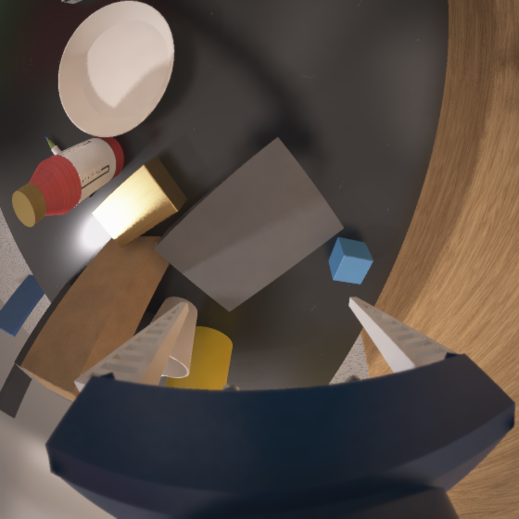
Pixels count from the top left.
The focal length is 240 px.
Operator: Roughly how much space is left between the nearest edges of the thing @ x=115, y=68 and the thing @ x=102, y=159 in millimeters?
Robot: Approx. 7 millimetres.
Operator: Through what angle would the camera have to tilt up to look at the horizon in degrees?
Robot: Approx. 51°.
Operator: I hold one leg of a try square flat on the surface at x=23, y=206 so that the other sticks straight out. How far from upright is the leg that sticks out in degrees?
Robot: Approx. 0°.
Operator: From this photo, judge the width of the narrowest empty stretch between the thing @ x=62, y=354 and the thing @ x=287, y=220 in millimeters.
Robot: Approx. 12 millimetres.
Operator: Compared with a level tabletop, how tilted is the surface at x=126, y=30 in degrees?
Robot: Approx. 0°.
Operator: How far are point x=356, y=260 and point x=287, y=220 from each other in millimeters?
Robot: Approx. 77 millimetres.
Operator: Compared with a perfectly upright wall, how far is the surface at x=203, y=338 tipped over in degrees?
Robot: Approx. 0°.
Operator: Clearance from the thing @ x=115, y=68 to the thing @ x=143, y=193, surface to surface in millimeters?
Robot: Approx. 33 millimetres.
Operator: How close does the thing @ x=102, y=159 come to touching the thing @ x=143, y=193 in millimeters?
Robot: Approx. 12 millimetres.
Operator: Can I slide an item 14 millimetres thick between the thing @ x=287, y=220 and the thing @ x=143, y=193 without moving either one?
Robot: No.
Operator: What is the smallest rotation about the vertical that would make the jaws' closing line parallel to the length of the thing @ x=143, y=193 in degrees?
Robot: Approx. 29°.
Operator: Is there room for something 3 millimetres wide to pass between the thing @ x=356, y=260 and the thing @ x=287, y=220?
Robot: Yes.
